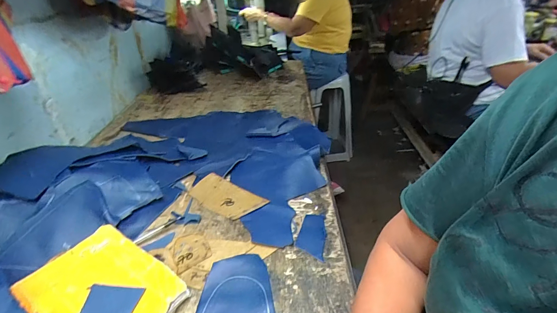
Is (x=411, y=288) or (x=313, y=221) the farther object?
(x=313, y=221)

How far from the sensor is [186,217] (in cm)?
53.2

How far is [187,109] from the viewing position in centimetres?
96.5

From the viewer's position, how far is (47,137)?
66.8 cm

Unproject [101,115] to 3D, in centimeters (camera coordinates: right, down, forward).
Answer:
(-52.3, -12.3, 87.6)

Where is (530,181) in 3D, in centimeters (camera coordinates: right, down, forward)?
(16.1, 1.6, 19.0)

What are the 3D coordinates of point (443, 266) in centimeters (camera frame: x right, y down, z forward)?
(13.2, 8.7, 23.6)

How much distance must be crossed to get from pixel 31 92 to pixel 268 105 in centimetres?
61.1

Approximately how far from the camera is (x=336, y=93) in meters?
1.863

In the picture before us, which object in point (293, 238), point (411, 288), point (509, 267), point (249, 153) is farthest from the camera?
point (249, 153)

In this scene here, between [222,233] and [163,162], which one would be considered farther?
[163,162]

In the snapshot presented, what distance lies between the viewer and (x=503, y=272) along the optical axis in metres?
0.189

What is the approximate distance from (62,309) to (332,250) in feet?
1.225

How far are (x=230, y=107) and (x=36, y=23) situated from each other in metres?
0.515

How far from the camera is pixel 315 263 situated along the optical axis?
0.454 metres

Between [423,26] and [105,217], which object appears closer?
[105,217]

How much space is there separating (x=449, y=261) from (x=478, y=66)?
114.9 centimetres

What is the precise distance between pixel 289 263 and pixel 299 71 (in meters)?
0.984

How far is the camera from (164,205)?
22.33 inches

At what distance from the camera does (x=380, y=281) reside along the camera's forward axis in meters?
0.328

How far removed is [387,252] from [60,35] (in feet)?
2.822

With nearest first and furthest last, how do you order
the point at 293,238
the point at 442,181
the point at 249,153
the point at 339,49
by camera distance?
the point at 442,181
the point at 293,238
the point at 249,153
the point at 339,49

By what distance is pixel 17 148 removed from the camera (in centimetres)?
58.7
